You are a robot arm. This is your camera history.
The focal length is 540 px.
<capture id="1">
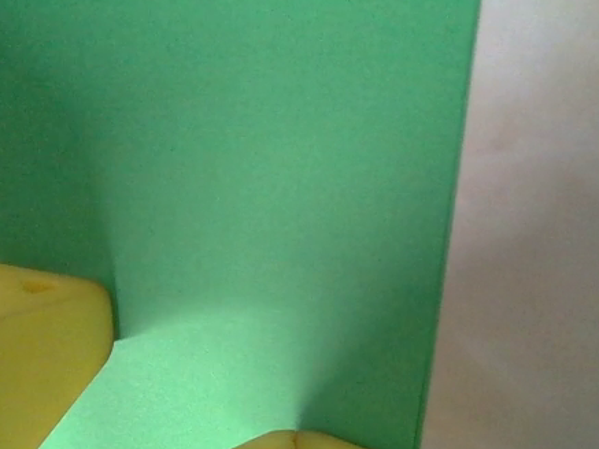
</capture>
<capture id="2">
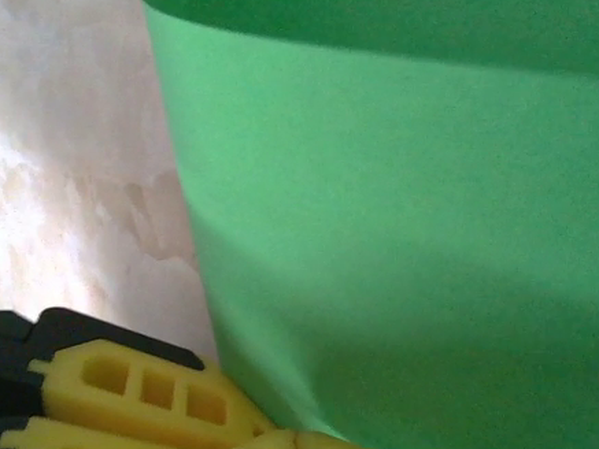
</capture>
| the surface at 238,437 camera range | 115mm |
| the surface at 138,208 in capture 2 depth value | 157mm |
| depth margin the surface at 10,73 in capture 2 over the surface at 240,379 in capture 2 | 89mm |
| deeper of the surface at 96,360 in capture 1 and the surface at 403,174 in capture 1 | the surface at 96,360 in capture 1 |
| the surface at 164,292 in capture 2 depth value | 155mm |
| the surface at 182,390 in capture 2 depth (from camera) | 118mm |
